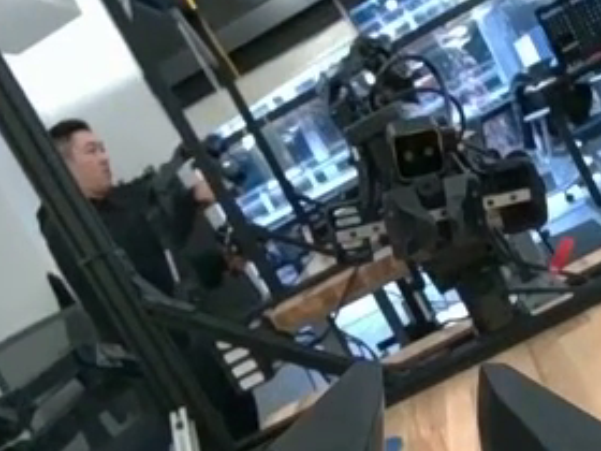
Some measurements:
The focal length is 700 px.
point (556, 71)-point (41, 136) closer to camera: Point (41, 136)
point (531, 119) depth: 4.1 m
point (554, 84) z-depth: 4.0 m
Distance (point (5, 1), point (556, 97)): 3.0 m
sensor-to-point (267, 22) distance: 4.3 m
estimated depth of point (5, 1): 3.8 m
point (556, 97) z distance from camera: 4.0 m
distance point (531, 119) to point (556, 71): 0.3 m
